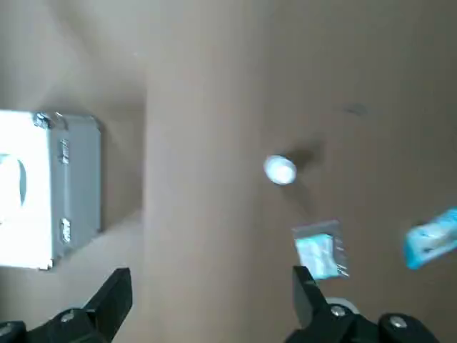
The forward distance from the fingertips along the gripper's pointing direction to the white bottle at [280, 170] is 0.305 metres.
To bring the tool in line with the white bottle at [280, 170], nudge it right.
